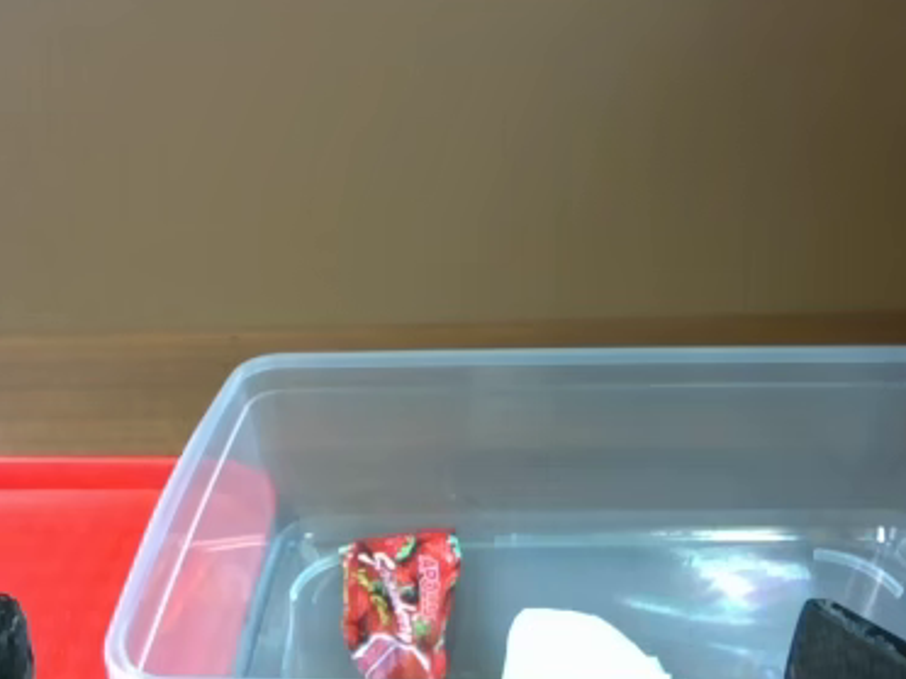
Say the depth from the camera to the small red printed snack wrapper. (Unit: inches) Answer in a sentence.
It's about 13.9 inches away.
